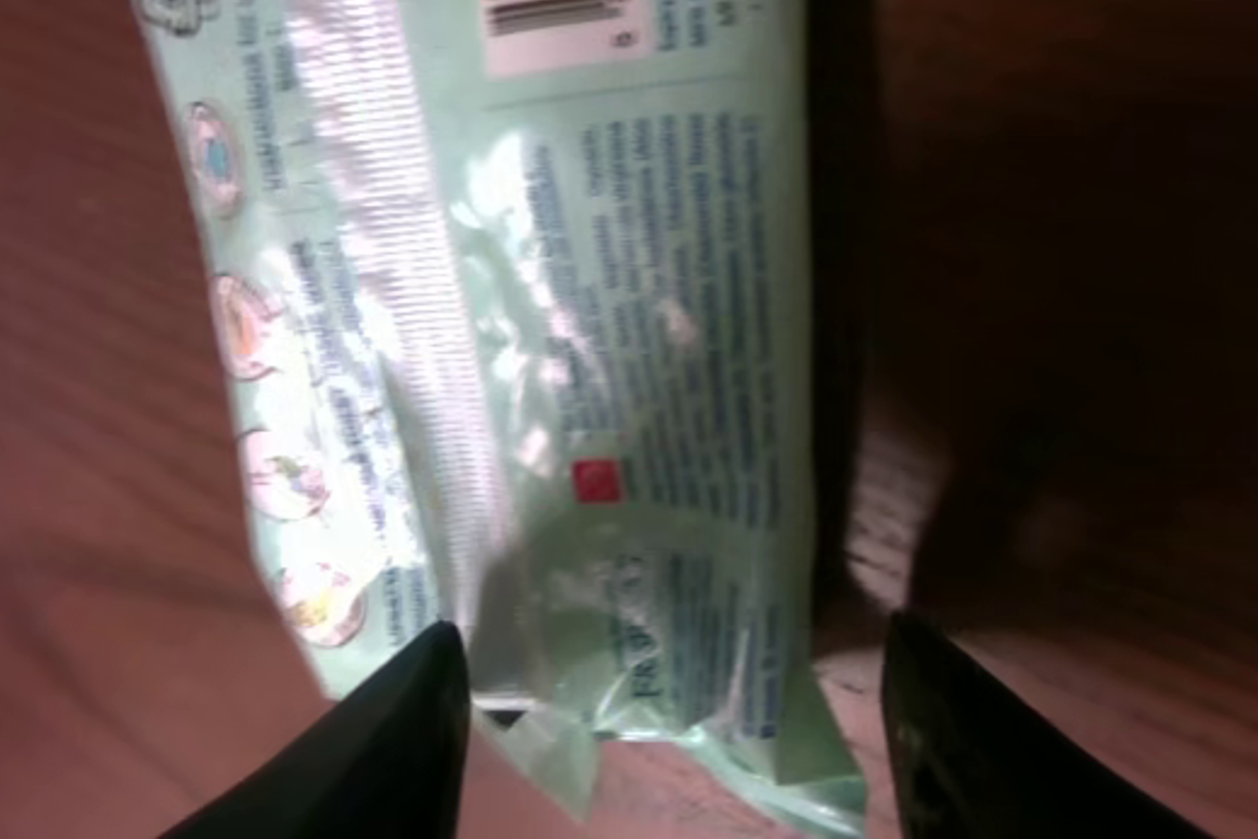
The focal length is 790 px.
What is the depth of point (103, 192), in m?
0.13
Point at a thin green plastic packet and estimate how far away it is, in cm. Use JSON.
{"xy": [493, 151], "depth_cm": 7.4}
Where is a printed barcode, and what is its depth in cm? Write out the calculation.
Location: (563, 13)
Edges: (485, 20), (645, 20)
Size in pixels = 645 - 485 = 160 px
True size ~ 1.5 cm
Distance from the camera = focal length * true size / size in pixels = 790 * 1.5 / 160 = 7.4 cm
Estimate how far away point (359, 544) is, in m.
0.10
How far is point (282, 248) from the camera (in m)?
0.09
